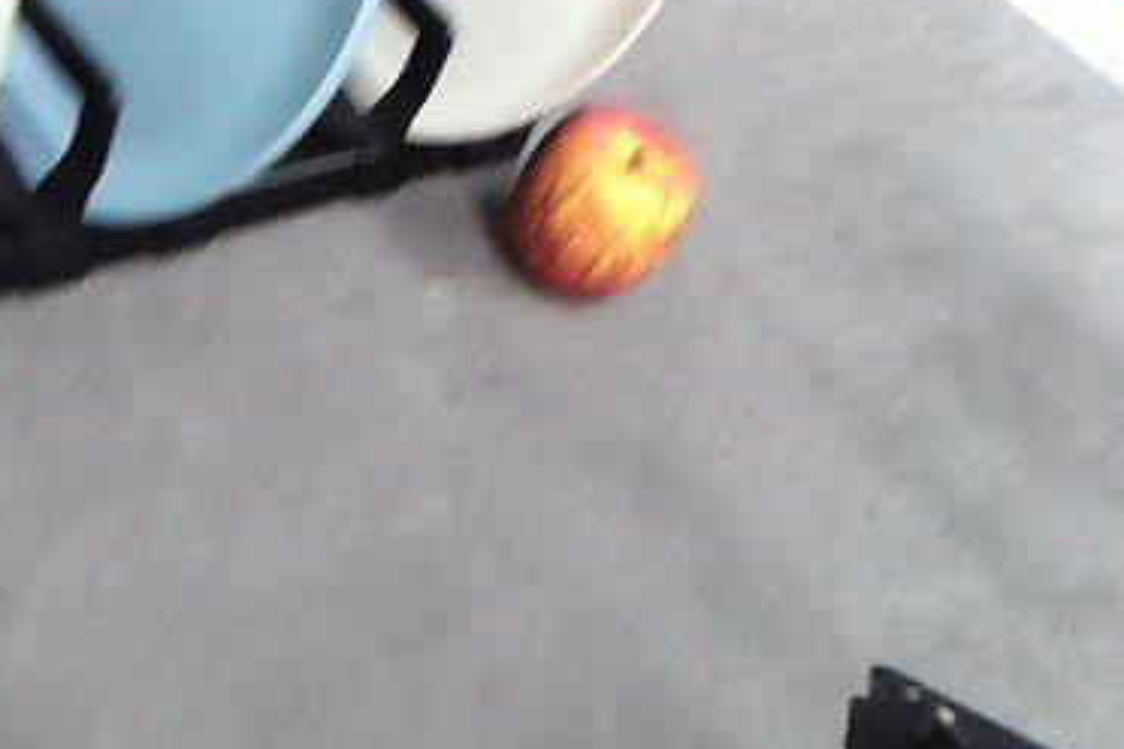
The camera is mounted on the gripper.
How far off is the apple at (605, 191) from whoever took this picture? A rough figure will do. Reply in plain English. Relative to the camera, the apple at (605, 191) sits at a depth of 53 cm.
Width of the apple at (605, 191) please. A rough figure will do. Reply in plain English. In reality, the apple at (605, 191) is 6 cm wide.
